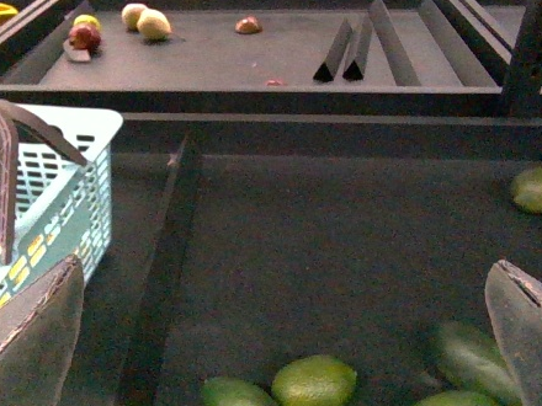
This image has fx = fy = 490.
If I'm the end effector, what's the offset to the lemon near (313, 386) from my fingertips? Right 5.6 cm / down 34.0 cm / forward 21.8 cm.
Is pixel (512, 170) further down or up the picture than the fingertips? Up.
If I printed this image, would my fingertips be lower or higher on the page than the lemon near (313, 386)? Higher.
